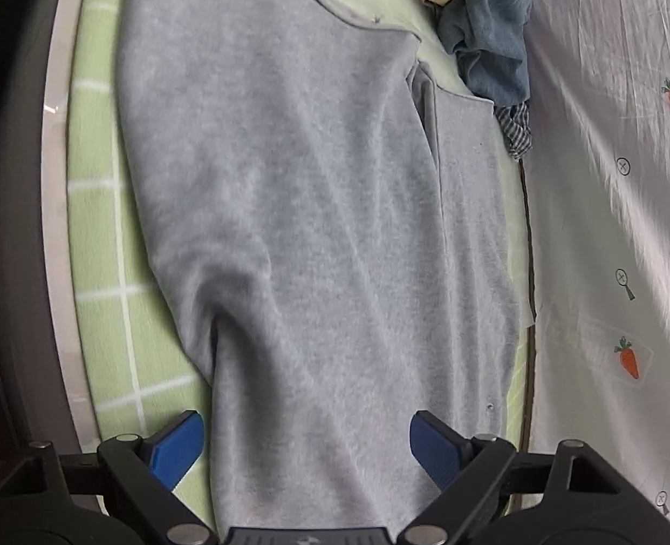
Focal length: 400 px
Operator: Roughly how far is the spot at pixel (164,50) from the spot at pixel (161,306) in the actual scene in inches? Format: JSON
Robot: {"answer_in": 4.0}
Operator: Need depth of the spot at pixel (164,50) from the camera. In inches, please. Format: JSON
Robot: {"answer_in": 5.2}
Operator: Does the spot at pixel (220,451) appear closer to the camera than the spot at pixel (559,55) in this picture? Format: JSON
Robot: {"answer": true}
